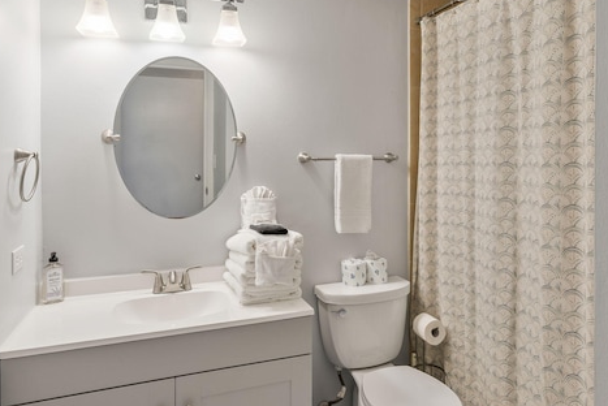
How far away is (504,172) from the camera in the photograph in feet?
5.43

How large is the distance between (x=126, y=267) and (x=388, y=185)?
4.40ft

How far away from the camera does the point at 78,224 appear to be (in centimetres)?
173

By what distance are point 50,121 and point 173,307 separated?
3.02 ft

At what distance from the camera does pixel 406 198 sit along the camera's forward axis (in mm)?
2238

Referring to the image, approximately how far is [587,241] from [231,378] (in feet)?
4.29

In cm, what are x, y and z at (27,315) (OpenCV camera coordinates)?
(-101, 41, 154)

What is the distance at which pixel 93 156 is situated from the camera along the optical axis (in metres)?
1.73

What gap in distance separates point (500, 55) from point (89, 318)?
6.23 feet

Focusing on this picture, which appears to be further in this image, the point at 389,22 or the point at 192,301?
the point at 389,22

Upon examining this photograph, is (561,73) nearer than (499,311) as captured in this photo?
Yes

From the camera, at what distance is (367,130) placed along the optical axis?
6.98 ft

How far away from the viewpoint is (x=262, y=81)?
1913 millimetres

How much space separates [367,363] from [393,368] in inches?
4.9

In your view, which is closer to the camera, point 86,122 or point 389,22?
point 86,122

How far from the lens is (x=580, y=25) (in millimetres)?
1297

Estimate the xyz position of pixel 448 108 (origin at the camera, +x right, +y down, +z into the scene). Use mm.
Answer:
(715, -469, 1962)

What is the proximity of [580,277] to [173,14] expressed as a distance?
6.05ft

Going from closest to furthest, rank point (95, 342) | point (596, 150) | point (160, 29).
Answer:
1. point (596, 150)
2. point (95, 342)
3. point (160, 29)

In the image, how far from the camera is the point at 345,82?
2.06 m

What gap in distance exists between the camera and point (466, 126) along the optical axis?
1849mm

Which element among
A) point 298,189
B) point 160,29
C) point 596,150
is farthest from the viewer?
point 298,189

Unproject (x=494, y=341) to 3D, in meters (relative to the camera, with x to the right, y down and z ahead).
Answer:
(0.81, 0.58, 1.75)
